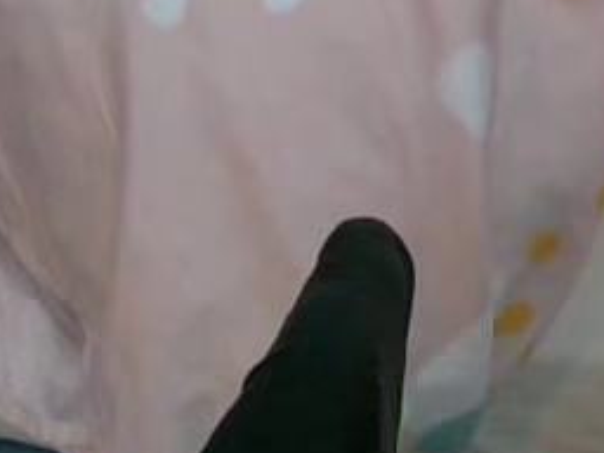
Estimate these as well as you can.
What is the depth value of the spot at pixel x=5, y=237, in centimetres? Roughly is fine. around 36 cm
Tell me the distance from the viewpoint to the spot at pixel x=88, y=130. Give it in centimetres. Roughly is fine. around 29 cm
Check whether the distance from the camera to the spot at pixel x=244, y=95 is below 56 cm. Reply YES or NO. YES
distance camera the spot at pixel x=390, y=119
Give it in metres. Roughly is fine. around 0.26 m
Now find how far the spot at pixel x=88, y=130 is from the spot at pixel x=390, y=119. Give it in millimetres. around 92 mm
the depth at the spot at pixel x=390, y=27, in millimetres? around 266 mm
